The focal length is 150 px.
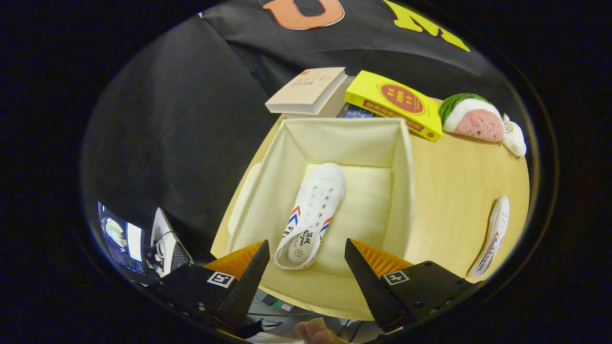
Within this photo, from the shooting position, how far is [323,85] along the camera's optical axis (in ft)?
1.084

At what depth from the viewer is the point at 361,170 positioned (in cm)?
31.0

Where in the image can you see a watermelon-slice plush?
[471,117]

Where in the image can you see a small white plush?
[514,136]

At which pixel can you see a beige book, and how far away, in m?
(308,88), 0.341 m

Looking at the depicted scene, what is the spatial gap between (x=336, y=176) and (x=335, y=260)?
180 mm

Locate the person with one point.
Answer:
(315,332)

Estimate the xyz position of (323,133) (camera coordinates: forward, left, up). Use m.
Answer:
(0.237, -0.021, 0.078)

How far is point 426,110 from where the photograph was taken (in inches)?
11.32

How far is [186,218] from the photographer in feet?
1.828

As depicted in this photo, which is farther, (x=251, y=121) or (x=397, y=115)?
(x=251, y=121)

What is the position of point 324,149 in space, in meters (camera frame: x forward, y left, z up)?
(0.279, -0.026, 0.056)

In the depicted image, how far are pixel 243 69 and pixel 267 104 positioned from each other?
42.9cm

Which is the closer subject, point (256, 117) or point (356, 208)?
point (356, 208)

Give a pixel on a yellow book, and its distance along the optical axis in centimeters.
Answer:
[394,102], 29.5 centimeters

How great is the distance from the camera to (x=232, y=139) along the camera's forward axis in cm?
64.9

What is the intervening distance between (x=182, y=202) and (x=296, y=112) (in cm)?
68.7

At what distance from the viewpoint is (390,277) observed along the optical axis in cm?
6.1

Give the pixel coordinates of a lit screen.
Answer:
(119, 236)

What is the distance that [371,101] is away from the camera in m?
0.303

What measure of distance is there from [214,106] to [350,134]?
62.1 cm

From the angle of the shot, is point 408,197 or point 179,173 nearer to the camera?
point 408,197

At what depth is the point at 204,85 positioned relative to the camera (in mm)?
414
